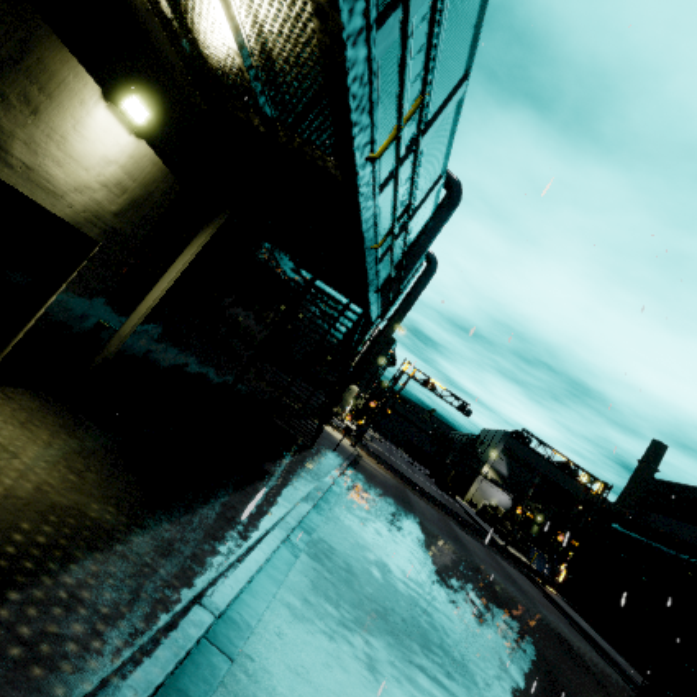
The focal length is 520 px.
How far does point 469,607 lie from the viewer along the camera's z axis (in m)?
16.6

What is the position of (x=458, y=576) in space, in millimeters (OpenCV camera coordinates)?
(4180, 8383, 20404)

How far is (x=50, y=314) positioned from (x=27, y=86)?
3.48m

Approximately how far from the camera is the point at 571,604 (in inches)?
1580

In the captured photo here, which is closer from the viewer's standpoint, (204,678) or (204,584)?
(204,678)

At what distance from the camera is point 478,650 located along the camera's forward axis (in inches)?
504

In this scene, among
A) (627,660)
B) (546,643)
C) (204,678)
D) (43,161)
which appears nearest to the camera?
(204,678)

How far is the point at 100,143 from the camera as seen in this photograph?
645cm

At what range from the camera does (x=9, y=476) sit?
19.3 feet

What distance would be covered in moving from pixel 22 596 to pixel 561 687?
1509cm

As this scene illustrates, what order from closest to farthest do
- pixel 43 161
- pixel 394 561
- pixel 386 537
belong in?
pixel 43 161, pixel 394 561, pixel 386 537

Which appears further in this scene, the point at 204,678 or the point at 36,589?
the point at 204,678

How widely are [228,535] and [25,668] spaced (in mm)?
4545

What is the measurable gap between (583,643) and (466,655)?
60.4 ft

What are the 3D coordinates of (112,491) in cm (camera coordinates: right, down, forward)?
(-298, 177, 715)

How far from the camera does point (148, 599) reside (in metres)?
5.51

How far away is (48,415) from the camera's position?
316 inches

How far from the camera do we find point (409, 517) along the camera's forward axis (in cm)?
2690

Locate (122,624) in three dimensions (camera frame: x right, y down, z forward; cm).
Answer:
(-192, 232, 493)

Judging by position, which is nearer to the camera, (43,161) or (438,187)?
(43,161)

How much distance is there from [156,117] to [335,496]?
14.2 metres

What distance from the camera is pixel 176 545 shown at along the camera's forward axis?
694cm

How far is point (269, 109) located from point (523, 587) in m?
32.6
